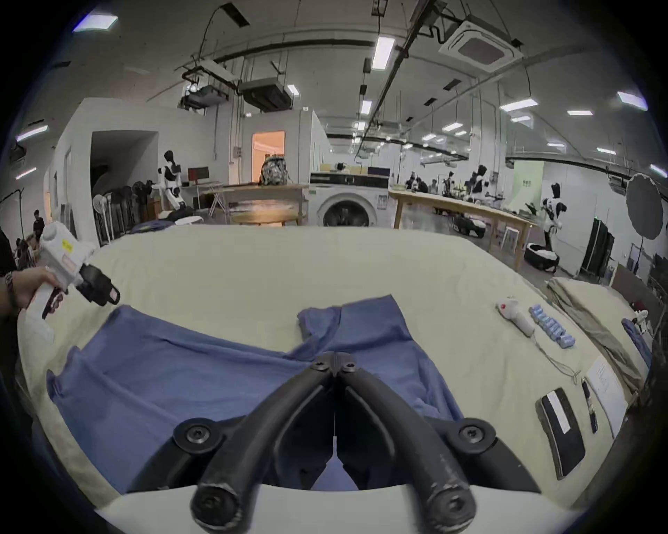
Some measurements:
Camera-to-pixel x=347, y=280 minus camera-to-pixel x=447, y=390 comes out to 11.1 inches.
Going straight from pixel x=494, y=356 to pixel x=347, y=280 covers 14.4 inches.
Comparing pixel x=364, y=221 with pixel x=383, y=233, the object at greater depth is pixel x=364, y=221.
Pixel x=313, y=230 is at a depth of 35.1 inches.
